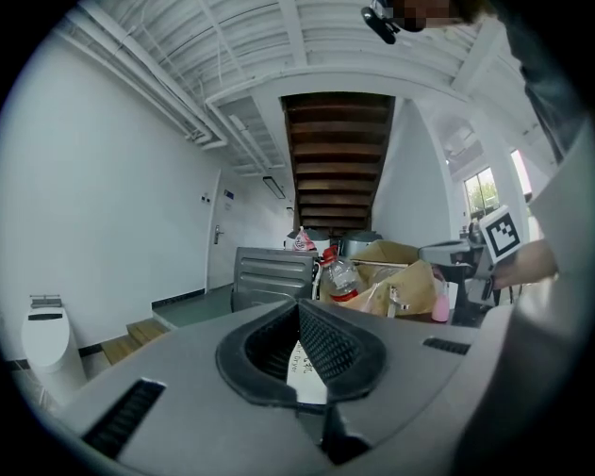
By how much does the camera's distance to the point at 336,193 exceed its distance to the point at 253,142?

about 0.47m

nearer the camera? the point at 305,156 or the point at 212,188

the point at 305,156

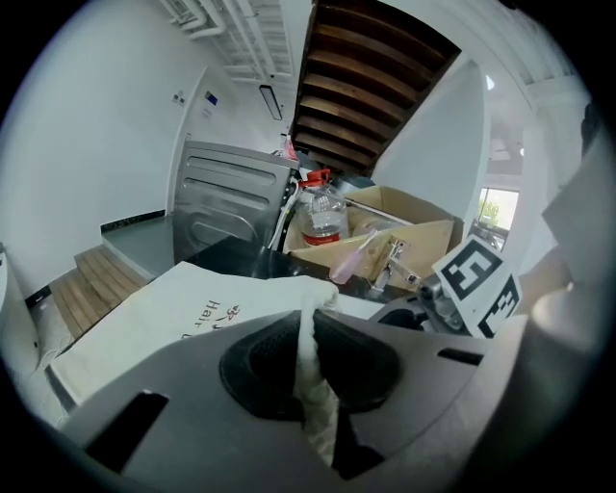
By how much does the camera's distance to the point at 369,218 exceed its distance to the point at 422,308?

about 0.65m

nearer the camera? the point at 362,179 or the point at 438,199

the point at 438,199

